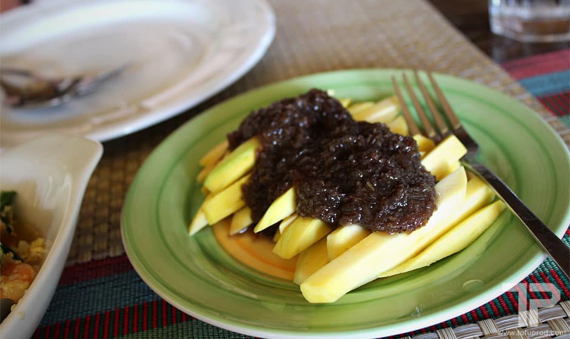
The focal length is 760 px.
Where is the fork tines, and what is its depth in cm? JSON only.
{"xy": [430, 107], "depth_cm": 43.1}
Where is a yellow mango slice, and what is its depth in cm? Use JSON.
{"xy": [380, 249], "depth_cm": 33.6}
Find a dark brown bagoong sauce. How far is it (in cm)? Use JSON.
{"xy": [335, 165], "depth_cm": 37.3}
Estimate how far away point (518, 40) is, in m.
0.550
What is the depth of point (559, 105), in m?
0.459
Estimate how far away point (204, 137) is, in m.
0.454
